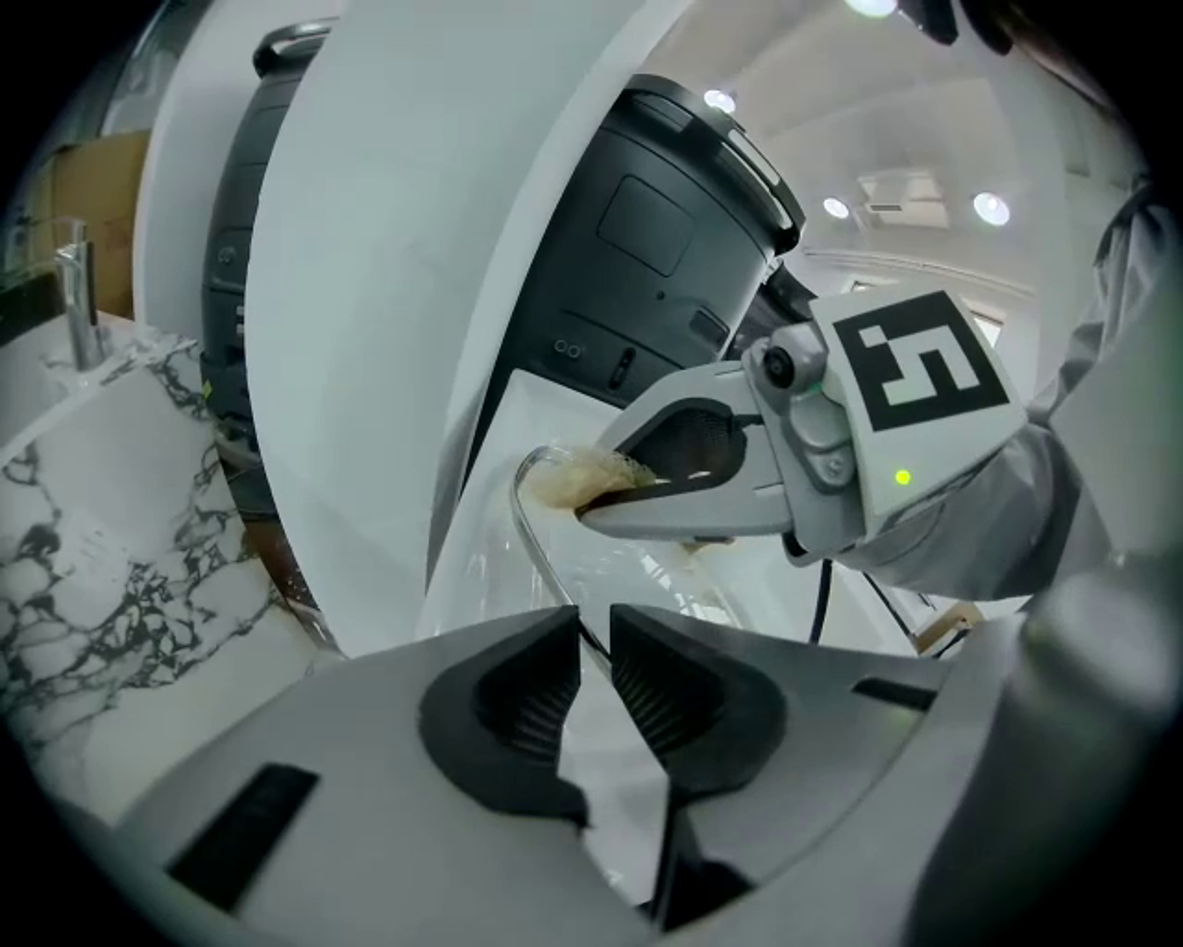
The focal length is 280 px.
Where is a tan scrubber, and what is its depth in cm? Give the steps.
Pixel: (585, 474)
Edges: (580, 448), (596, 496)
Size in pixels = √((596 - 580)² + (496 - 448)²) = 51 px
Actual size ≈ 2.4 cm
Distance from the camera = focal length × actual size / size in pixels = 280 × 2.4 / 51 = 13.2 cm
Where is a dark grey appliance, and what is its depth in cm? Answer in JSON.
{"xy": [671, 219], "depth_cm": 37.1}
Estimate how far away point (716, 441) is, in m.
0.146
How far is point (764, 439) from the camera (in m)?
0.114
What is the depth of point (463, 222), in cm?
13.2
